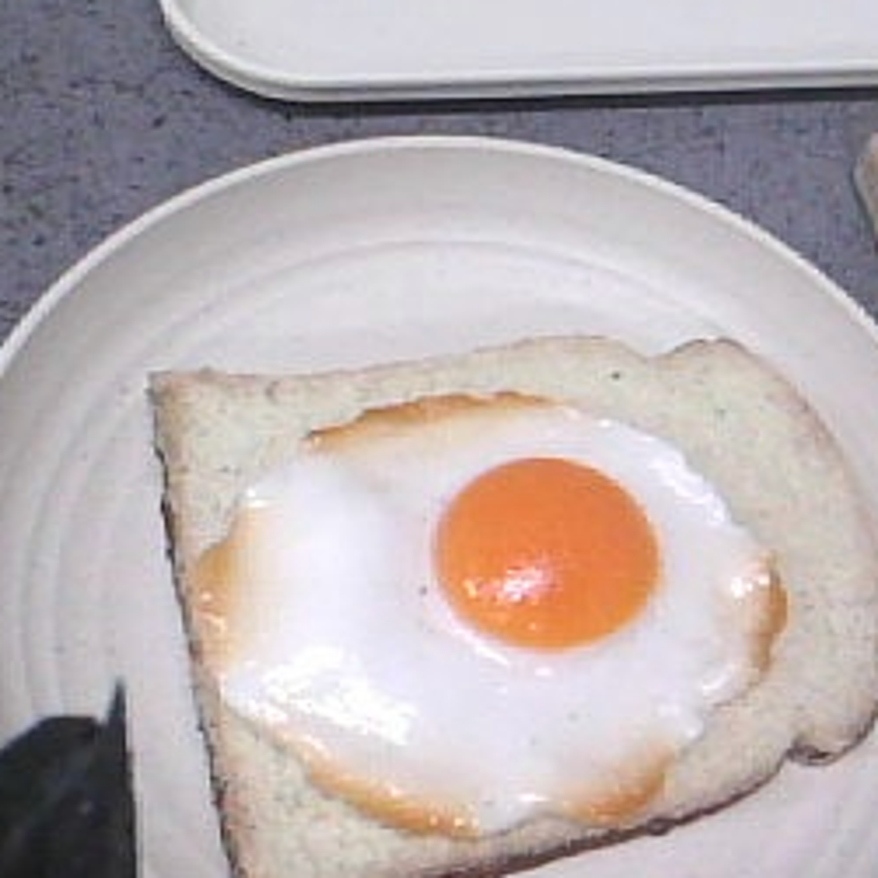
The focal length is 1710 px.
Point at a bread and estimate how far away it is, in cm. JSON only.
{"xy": [306, 858], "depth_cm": 28.5}
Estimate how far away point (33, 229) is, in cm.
36.6
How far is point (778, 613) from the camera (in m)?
0.32
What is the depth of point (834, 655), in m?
0.32
